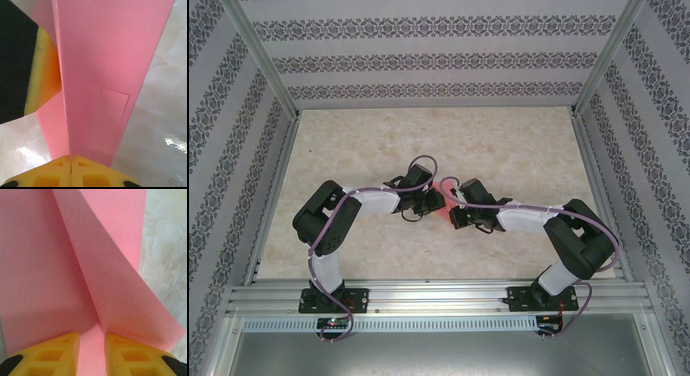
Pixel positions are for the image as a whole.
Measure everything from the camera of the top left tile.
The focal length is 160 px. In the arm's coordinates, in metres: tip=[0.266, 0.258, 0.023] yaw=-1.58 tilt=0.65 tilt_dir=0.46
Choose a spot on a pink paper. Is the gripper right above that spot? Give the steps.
Pink paper: pixel (104, 62)
Going straight down, the gripper lands at: (78, 158)
Gap right in the picture ≈ 0.018 m
Gap up in the picture ≈ 0.060 m
Picture right, in the arm's axes = (cos(yaw), sin(yaw)) = (cos(-1.58), sin(-1.58)) = (-0.009, -1.000)
Picture up, in the arm's axes = (-sin(yaw), cos(yaw)) = (1.000, -0.009)
Move = gap right × picture right + gap up × picture up = 0.018 × (-0.009, -1.000) + 0.060 × (1.000, -0.009) = (0.060, -0.019) m
Target = tip + move = (0.266, 0.258) + (0.060, -0.019) = (0.326, 0.239) m
Distance to move = √(0.060² + (-0.019)²) = 0.063 m
Lined up (within 0.02 m)? 0.063 ≥ 0.02, so no
